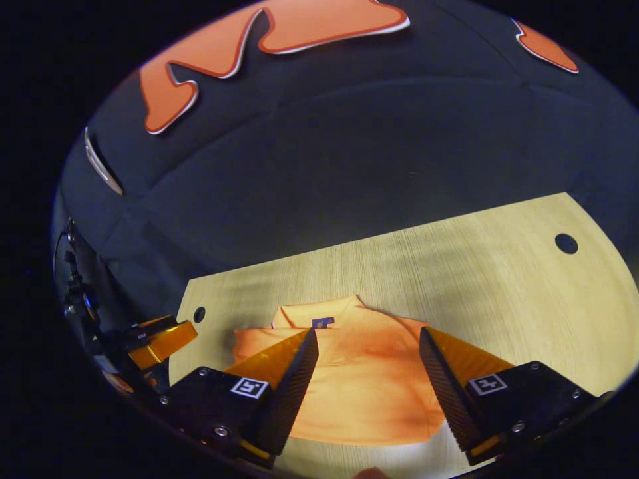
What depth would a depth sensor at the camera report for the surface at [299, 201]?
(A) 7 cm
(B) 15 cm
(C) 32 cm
C
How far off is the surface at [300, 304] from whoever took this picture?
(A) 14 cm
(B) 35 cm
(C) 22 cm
B
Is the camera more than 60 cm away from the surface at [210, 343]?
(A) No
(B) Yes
A
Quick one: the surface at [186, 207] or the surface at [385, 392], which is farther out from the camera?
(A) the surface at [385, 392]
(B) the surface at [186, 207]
B
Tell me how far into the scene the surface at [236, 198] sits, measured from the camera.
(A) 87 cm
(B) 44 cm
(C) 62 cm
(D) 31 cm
D
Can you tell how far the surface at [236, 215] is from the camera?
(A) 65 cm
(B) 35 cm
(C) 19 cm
B
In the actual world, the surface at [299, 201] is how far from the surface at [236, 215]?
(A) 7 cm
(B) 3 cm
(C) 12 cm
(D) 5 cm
C
